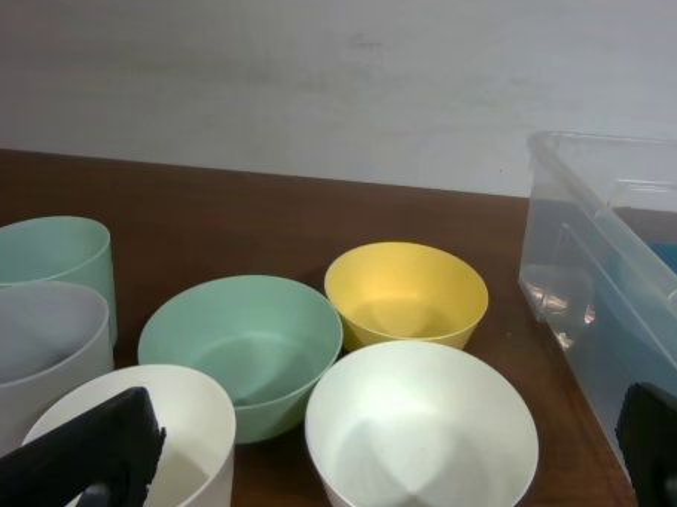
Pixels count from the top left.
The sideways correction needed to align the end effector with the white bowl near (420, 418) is 1.6 cm right.
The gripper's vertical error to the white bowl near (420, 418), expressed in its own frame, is 15.6 cm down.
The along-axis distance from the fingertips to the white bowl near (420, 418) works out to 14.7 cm.
